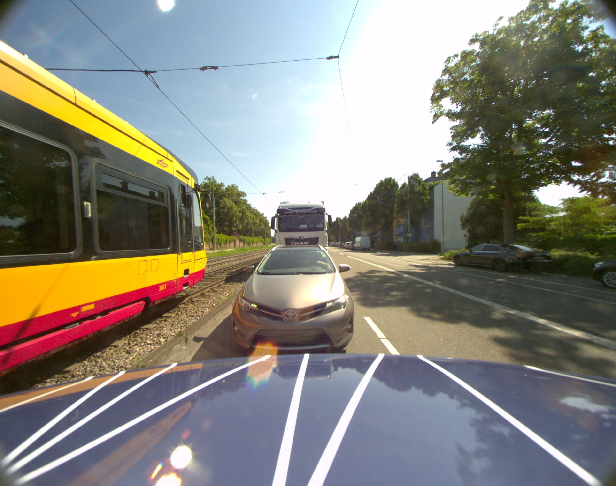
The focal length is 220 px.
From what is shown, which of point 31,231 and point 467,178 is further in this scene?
point 467,178

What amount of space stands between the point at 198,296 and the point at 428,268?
12.7 metres

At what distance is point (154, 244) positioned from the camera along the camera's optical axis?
13.0ft

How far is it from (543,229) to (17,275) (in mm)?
27415

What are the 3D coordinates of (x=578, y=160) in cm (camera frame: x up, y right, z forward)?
(440, 1439, 1178)

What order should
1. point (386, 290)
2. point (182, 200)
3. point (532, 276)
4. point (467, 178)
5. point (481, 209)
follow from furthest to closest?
point (481, 209) → point (467, 178) → point (532, 276) → point (386, 290) → point (182, 200)

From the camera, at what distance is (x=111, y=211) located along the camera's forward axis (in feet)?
10.5

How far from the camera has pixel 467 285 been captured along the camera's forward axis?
7.91m

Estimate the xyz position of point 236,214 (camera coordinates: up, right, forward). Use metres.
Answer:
(6.41, -16.15, 49.62)

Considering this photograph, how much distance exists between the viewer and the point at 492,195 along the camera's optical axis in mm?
16587

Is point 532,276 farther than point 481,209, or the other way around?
point 481,209

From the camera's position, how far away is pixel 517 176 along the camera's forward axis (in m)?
12.0

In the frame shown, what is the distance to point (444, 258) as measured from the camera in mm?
18892

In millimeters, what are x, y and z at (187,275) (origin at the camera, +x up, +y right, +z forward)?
(-739, -2773, 5047)

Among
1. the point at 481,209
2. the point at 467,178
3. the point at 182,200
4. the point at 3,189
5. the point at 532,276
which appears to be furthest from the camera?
the point at 481,209

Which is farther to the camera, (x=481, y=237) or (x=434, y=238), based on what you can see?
(x=434, y=238)

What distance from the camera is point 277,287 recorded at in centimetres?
344

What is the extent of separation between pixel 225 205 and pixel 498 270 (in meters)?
48.0

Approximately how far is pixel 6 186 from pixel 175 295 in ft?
10.4

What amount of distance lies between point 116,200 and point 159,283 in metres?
1.65

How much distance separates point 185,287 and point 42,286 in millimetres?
3176

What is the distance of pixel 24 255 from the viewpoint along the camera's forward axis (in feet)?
7.86

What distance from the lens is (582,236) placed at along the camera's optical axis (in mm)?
13683
